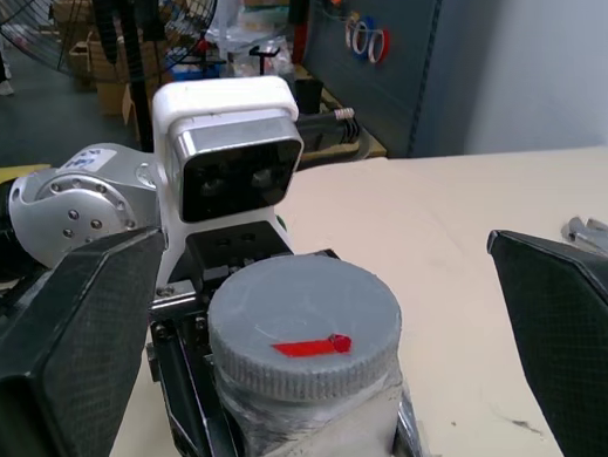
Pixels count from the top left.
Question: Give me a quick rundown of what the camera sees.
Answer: A clear-sided jar with a grey screw lid and a red mark on top is in front of a white and silver robot arm with a camera-like head, and black gripper fingers show at both edges. Behind it is a pale tabletop with a dark panel holding rolls of coloured tape. A wire fan guard and cardboard boxes are in the background on the left.

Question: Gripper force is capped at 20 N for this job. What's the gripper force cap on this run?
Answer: The gripper force is capped at 20 N.

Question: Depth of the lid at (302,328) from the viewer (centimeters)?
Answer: 9.4 centimetres from the camera.

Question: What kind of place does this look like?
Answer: A workshop or robotics lab.

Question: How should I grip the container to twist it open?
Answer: Hold the body steady, grip the ribbed rim.

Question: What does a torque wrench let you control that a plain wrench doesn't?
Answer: How tightly a fastener is turned.

